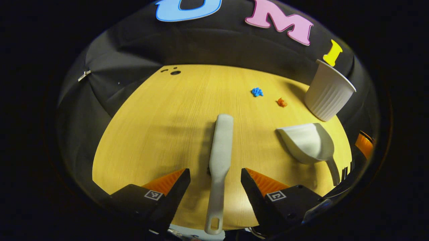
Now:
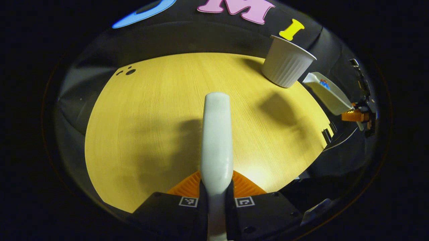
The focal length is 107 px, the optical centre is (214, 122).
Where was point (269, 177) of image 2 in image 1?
hidden
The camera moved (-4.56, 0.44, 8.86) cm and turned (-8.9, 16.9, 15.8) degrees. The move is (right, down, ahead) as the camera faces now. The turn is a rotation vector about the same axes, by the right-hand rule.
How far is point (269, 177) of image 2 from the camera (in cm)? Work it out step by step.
Match in image 1: hidden, so can't triangulate
Depth ≈ 19.8 cm
